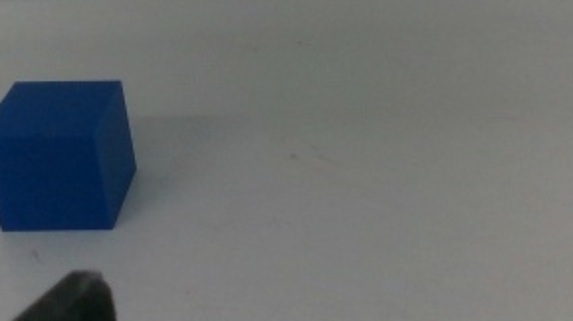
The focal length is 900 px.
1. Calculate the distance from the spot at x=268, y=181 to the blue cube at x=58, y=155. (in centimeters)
10.4 centimeters
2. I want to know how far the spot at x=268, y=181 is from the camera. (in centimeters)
44.5 centimeters
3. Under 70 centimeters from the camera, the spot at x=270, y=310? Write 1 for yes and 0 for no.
1
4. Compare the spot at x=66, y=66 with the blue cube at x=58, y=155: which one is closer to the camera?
The blue cube at x=58, y=155
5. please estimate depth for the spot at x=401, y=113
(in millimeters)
489 millimeters
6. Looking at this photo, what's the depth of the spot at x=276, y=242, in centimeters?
40.4 centimeters
